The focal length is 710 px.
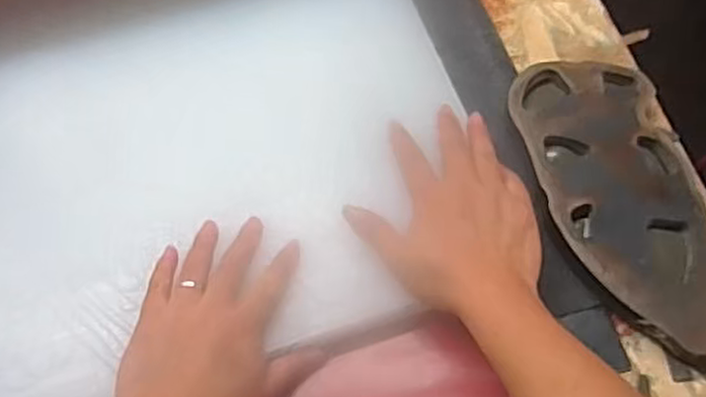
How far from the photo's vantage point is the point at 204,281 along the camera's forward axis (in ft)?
1.596

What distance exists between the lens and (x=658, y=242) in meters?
0.515

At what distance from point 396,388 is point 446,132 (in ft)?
0.614

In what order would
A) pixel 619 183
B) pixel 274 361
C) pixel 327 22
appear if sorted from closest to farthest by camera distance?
1. pixel 274 361
2. pixel 619 183
3. pixel 327 22

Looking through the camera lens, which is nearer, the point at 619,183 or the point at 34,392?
the point at 34,392

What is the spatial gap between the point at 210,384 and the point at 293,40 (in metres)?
0.285

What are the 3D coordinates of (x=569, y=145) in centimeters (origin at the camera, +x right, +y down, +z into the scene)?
(16.7, -4.0, 55.0)

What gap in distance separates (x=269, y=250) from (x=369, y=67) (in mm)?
170

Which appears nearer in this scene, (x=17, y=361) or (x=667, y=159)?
(x=17, y=361)

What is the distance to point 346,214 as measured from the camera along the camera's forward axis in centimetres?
50.6

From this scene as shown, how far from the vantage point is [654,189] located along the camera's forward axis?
52.9cm

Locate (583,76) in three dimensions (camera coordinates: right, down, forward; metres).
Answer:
(0.185, -0.097, 0.576)

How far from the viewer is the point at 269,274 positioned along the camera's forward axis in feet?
1.628

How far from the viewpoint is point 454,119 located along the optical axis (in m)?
0.527

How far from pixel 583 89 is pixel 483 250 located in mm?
194

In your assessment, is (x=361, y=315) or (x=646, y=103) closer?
(x=361, y=315)

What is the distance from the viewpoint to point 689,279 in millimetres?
503

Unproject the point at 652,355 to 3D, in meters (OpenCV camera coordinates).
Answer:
(0.212, 0.112, 0.498)

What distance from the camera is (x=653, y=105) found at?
1.884 ft

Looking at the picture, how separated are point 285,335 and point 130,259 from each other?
128 millimetres

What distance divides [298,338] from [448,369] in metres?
0.105

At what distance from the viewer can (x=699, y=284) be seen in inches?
19.74

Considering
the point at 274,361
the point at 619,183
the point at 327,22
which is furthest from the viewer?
the point at 327,22
